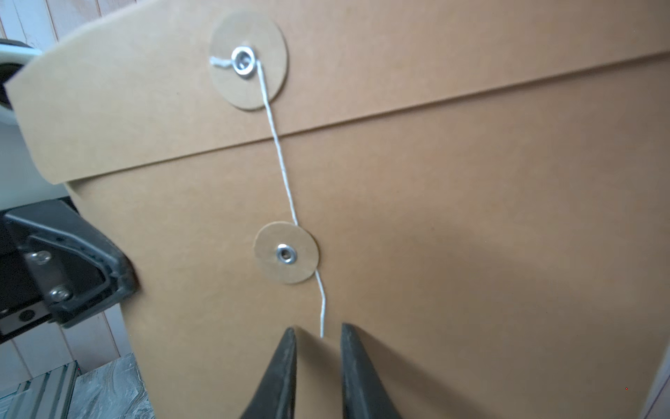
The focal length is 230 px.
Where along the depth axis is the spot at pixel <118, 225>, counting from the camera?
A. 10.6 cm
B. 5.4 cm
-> A
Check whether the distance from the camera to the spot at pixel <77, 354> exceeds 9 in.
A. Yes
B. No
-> A
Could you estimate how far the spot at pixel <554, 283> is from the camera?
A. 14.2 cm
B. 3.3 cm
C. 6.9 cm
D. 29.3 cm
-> C
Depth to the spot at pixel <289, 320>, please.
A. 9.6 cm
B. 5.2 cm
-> A
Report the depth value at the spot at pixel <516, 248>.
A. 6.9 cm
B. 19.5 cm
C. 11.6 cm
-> A
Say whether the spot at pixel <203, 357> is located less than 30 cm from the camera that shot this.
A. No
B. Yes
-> B
